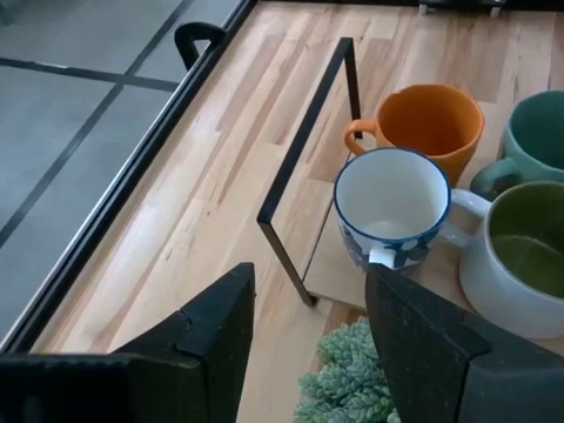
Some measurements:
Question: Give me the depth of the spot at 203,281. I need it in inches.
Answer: 17.6 inches

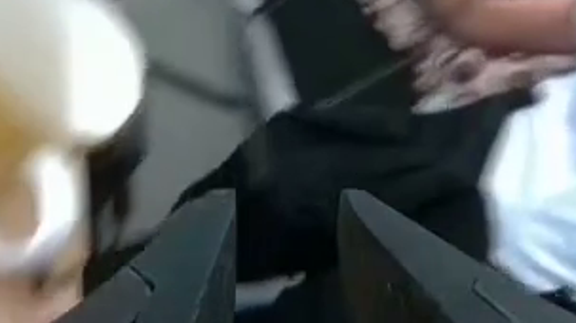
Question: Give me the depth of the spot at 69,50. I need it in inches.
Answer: 10.3 inches

